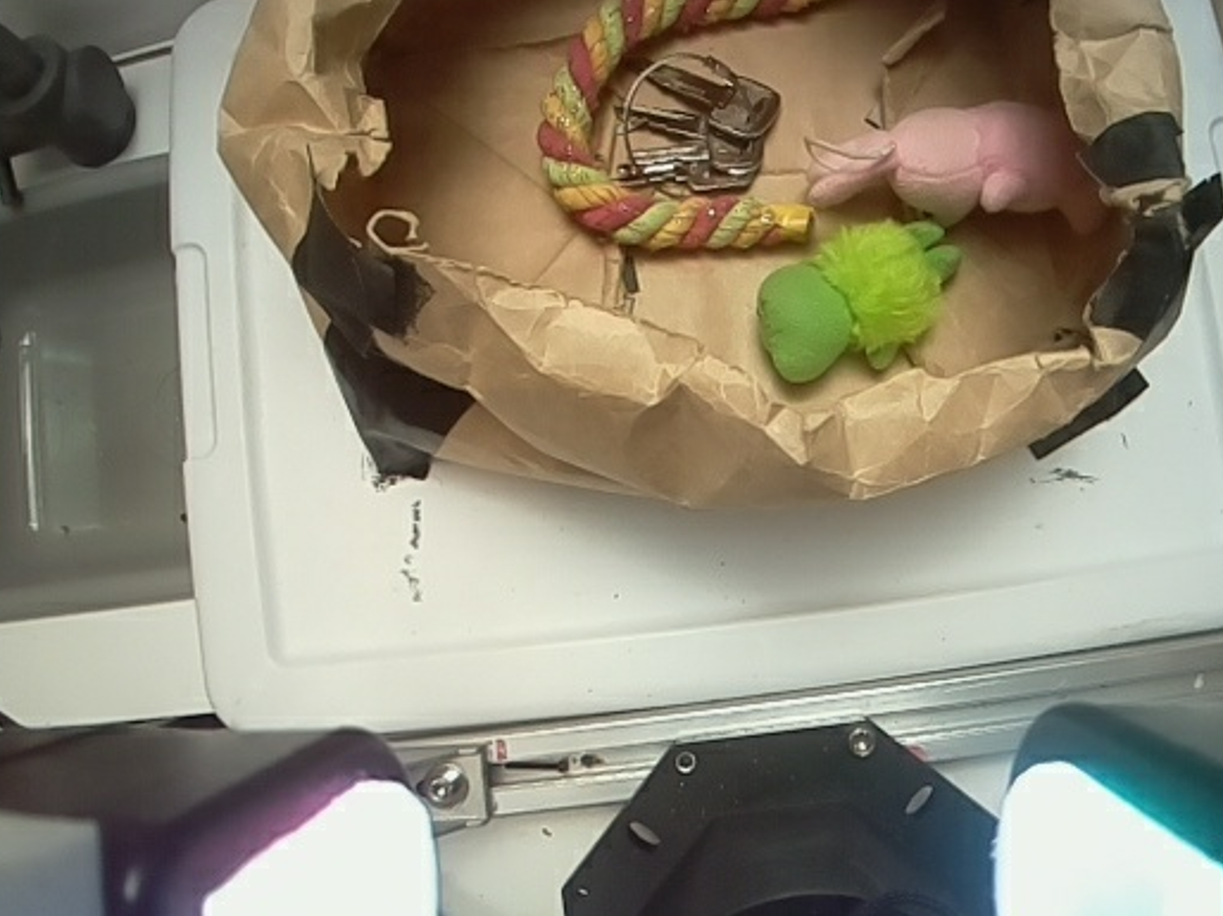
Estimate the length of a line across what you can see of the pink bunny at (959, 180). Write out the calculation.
True span ≈ 3.7 cm
Edges: (955, 223), (966, 107)
Apparent span = √((966 - 955)² + (223 - 107)²) = 117 px
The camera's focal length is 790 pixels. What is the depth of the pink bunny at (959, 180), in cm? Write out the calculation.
Distance = focal length × true span / apparent span = 790 × 3.7 / 117 = 25.0 cm
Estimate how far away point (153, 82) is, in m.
0.332
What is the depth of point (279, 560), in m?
0.307
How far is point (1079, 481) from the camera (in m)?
0.300
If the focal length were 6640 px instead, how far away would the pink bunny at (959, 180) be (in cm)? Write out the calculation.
Distance = focal length × true span / apparent span = 6640 × 3.7 / 117 = 210.0 cm
